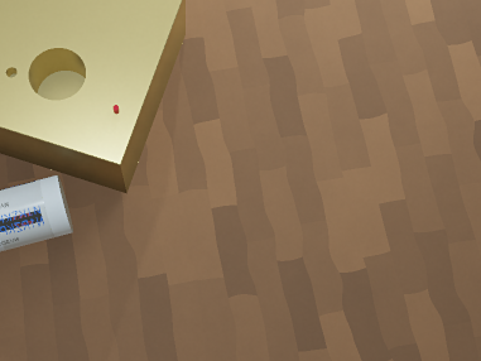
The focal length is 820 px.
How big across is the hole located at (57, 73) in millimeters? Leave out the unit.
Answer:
48
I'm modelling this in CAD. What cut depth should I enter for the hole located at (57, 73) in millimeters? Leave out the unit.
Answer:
42
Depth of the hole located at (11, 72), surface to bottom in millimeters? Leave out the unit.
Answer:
12
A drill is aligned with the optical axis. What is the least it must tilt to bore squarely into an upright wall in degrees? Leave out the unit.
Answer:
71
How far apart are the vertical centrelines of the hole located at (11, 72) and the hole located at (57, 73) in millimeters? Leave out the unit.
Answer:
38
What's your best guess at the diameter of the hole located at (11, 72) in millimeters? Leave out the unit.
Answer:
9
